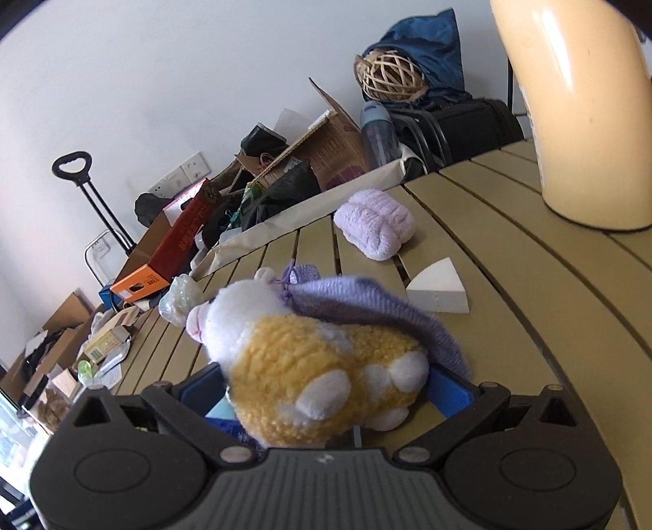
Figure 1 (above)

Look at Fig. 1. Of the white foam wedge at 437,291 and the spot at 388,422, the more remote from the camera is the white foam wedge at 437,291.
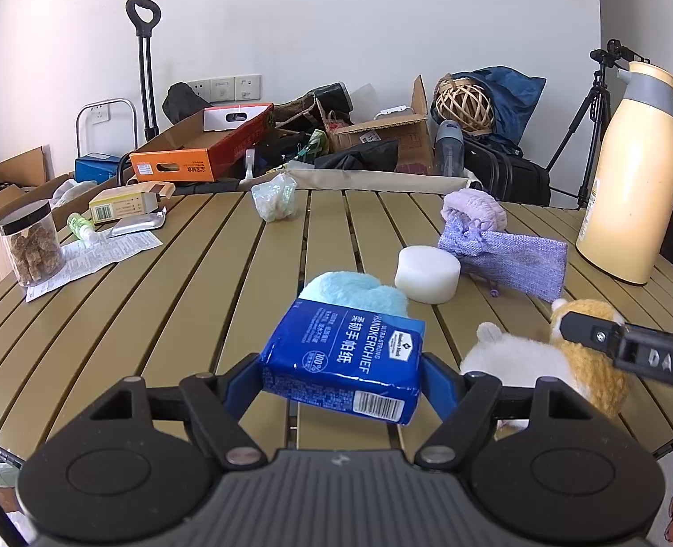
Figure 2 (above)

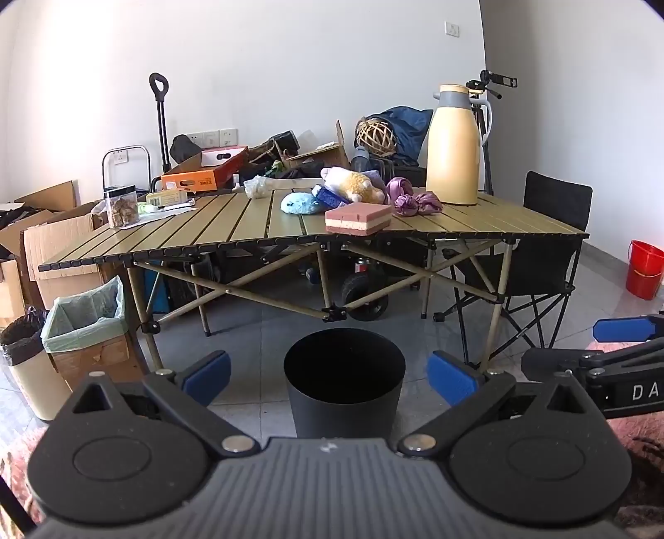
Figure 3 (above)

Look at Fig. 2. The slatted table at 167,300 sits 29 cm from the camera.
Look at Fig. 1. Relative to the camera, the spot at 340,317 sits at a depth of 13 cm.
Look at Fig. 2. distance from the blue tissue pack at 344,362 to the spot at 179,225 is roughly 41 cm
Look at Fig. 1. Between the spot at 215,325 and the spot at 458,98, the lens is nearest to the spot at 215,325.
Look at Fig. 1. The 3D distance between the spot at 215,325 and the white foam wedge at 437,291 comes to 14 cm.
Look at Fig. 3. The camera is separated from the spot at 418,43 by 127 cm.
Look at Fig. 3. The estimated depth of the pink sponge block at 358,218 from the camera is 44 cm.
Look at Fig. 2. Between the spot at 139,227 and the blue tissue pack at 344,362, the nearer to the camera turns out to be the blue tissue pack at 344,362.
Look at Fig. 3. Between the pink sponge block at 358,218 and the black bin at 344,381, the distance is 39 cm.
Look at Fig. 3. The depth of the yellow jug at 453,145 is 66 cm.
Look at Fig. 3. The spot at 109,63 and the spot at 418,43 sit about 167 cm from each other.
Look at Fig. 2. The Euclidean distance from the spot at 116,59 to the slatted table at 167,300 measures 115 cm.
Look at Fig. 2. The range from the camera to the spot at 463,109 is 88 cm.
